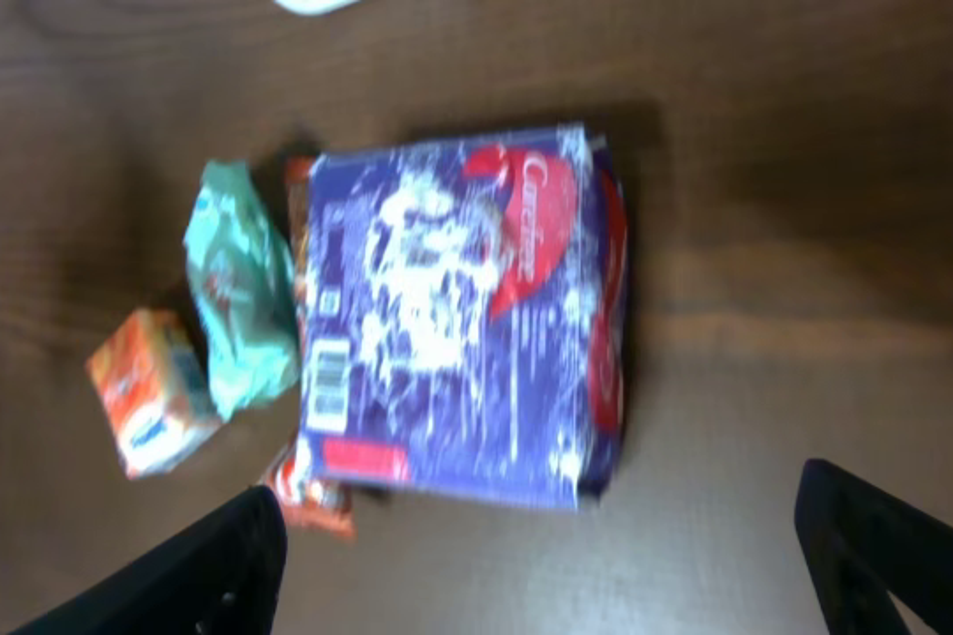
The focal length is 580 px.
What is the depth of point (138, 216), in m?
0.34
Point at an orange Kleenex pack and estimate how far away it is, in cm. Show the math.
Location: (145, 371)
Endpoints: (126, 321), (179, 461)
Size in the image = √((179 − 126)² + (461 − 321)²) = 150 px
True size ≈ 7.9 cm
Distance from the camera = focal length × true size ÷ size in the image = 580 × 7.9 ÷ 150 = 30.5 cm
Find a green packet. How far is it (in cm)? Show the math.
Location: (239, 258)
Endpoints: (218, 163), (266, 402)
Size in the image = √((266 − 218)² + (402 − 163)²) = 244 px
True size ≈ 11.2 cm
Distance from the camera = focal length × true size ÷ size in the image = 580 × 11.2 ÷ 244 = 26.6 cm
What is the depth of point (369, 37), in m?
0.29
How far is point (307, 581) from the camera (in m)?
0.28
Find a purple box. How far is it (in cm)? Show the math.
Location: (466, 276)
Endpoints: (458, 495), (470, 138)
Size in the image = √((470 − 458)² + (495 − 138)²) = 357 px
True size ≈ 12.2 cm
Distance from the camera = focal length × true size ÷ size in the image = 580 × 12.2 ÷ 357 = 19.8 cm
